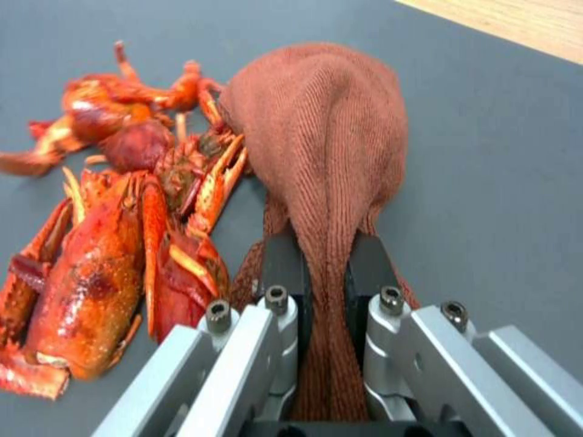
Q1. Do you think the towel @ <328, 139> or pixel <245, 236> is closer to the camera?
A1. the towel @ <328, 139>

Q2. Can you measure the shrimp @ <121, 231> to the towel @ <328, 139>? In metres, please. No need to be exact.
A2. ~0.10 metres

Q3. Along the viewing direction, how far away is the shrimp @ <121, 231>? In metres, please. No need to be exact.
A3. ~0.14 metres

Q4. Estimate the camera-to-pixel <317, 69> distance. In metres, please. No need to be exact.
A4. ~0.13 metres

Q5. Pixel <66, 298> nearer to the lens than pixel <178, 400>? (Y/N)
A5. N

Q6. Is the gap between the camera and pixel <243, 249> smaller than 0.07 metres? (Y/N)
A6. N

